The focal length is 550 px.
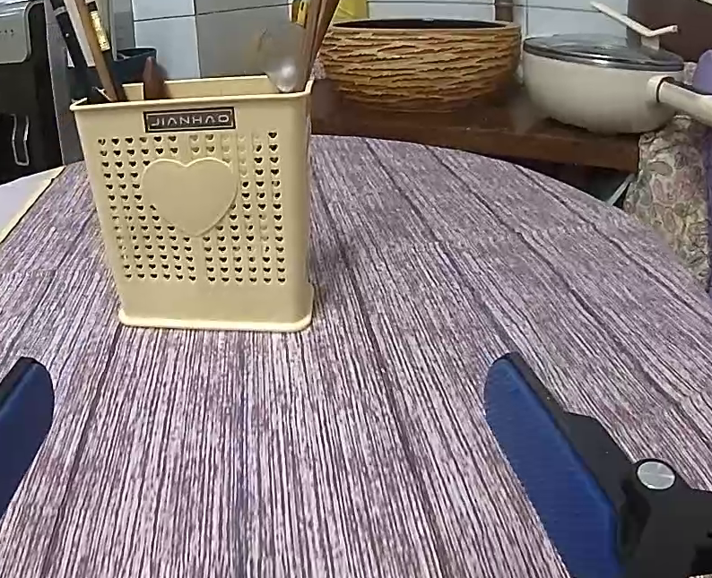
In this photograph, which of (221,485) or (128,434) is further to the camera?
(128,434)

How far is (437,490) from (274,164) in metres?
0.191

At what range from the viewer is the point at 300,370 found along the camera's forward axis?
32.2 cm

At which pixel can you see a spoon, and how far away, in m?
(286, 66), 0.309 m

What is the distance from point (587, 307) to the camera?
375 mm

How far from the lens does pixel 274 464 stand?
258 mm

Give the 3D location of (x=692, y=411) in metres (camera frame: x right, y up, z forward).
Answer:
(0.198, -0.078, 0.274)

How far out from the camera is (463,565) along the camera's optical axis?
208 mm

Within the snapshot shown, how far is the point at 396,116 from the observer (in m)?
0.864

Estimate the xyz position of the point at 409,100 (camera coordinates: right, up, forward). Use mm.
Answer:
(92, 302, 860)

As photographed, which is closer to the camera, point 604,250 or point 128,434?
point 128,434

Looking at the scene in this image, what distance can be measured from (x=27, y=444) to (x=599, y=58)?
797 mm

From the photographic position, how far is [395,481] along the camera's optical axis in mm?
251

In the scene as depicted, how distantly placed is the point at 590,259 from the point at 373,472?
11.09 inches

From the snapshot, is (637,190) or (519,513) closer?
(519,513)

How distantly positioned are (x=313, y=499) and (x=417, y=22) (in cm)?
106.8

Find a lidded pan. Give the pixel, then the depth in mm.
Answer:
[609,80], 685 mm

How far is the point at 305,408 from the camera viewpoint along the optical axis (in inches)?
11.60

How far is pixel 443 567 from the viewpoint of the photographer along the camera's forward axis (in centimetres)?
20.8

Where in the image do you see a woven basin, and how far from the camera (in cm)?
(421, 62), 80.8 cm
